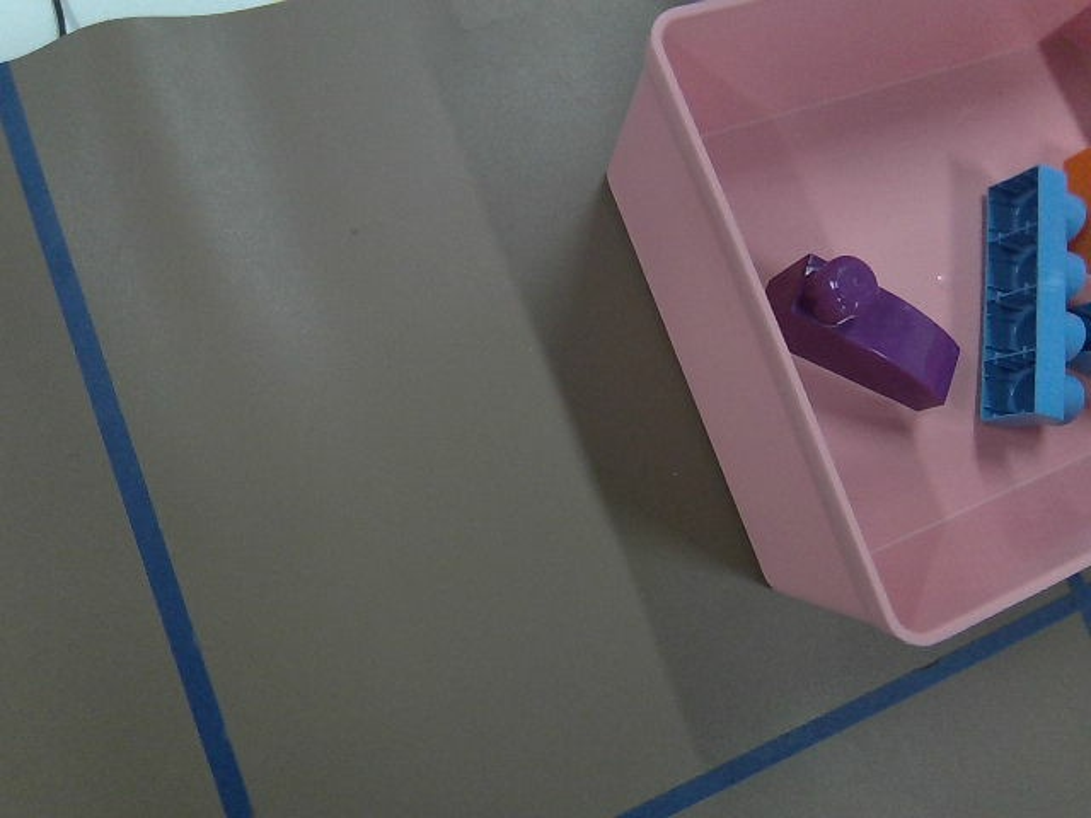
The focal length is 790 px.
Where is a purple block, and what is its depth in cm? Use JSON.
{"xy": [839, 319], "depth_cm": 34.4}
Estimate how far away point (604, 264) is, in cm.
37.9
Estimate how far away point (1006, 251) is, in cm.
40.8
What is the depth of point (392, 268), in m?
0.360
